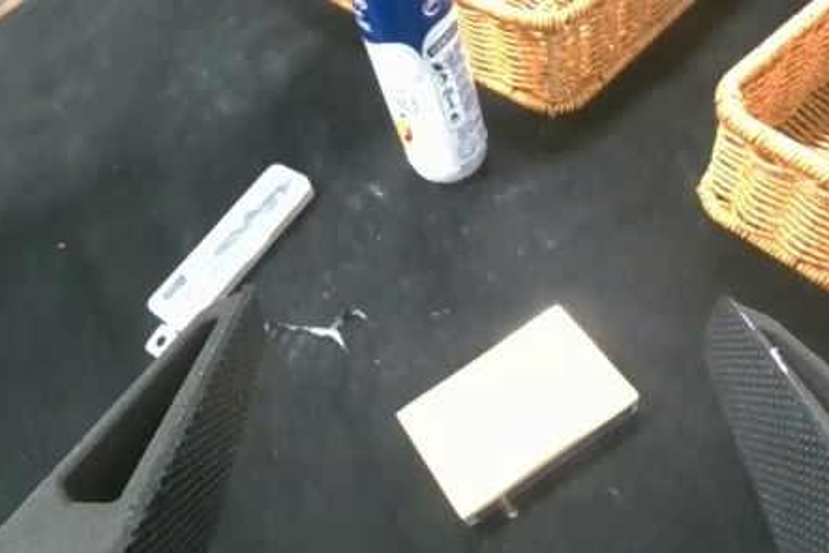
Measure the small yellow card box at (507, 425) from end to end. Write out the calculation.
Physical span ≈ 9.5 cm
Edge pixels: (436, 475), (606, 359)
Span in pixels = sqrt((606 - 436)^2 + (475 - 359)^2) = 206 px
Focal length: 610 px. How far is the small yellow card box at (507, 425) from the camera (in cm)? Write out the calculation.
Distance = focal length * physical span / span in pixels = 610 * 9.5 / 206 = 28.1 cm
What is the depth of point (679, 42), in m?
0.384
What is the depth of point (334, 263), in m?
0.373
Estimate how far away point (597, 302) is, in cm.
31.7
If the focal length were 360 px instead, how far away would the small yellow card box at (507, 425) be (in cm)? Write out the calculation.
Distance = focal length * physical span / span in pixels = 360 * 9.5 / 206 = 16.6 cm
